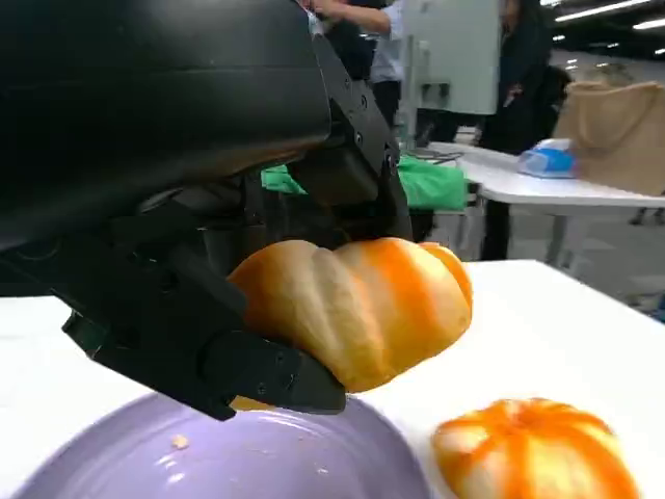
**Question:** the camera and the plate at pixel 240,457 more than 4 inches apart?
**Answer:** yep

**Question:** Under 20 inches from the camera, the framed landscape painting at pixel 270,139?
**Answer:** not found

